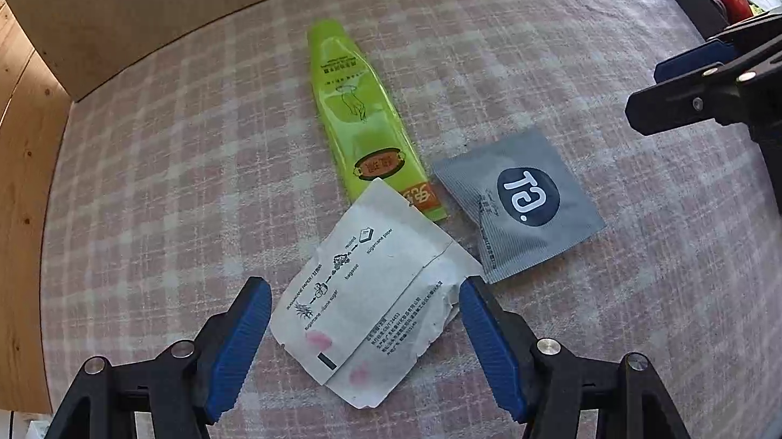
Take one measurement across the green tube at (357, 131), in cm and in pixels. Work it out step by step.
Real size: about 4.3 cm
Endpoints: (329, 146), (398, 112)
Size in pixels = sqrt((398 - 329)^2 + (146 - 112)^2) = 77 px
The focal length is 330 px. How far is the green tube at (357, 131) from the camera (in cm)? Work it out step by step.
Depth = focal length * real size / size in pixels = 330 * 4.3 / 77 = 18.4 cm
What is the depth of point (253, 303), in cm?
9.4
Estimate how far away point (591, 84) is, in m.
0.185
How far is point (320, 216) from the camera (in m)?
0.176
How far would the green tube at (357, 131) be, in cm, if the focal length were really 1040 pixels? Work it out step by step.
Depth = focal length * real size / size in pixels = 1040 * 4.3 / 77 = 58.1 cm
